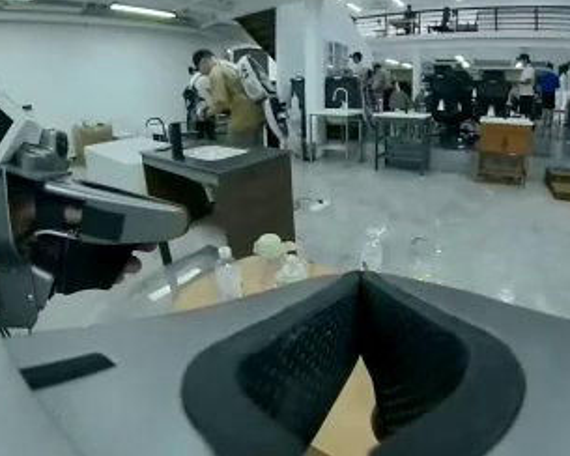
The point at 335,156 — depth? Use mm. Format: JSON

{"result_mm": 4470}

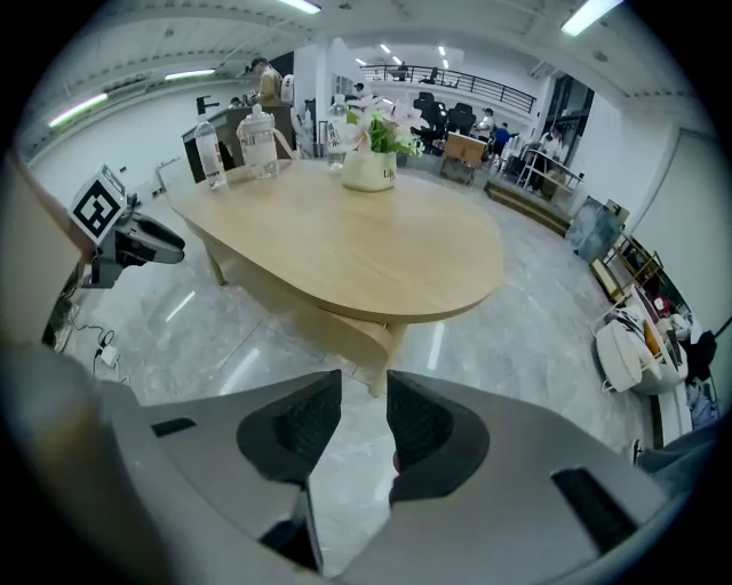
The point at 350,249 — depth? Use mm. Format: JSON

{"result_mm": 193}

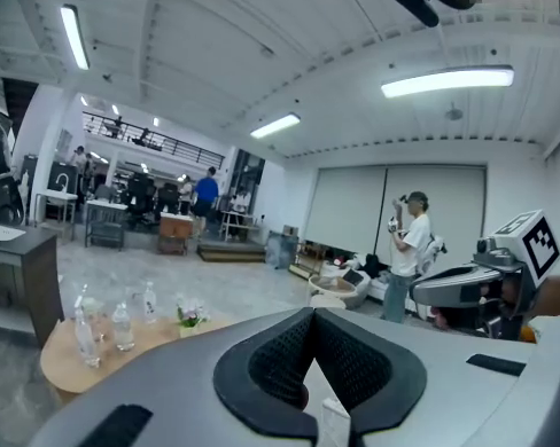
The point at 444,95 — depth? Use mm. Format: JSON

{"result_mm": 1142}

